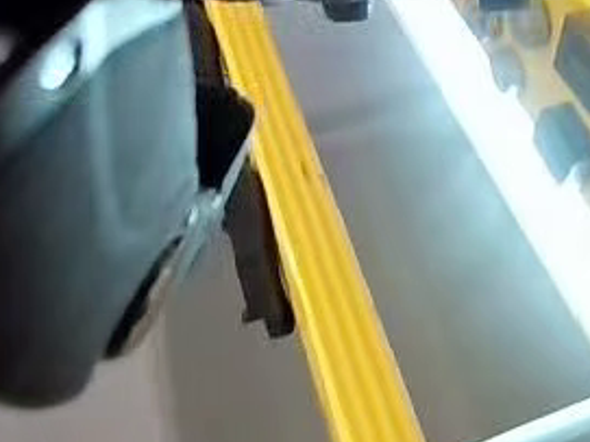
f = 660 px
Relative to the surface at x=38, y=44, the surface at x=131, y=214 is further back by 22 mm.
Comparing the surface at x=103, y=20 and the surface at x=149, y=314, the more distant object is the surface at x=149, y=314.
The surface at x=27, y=175 lies at roughly 58 mm from the camera.
The depth of the surface at x=144, y=131 is 74 mm.
Along the camera's viewing axis, the surface at x=3, y=260 is 60 mm out.
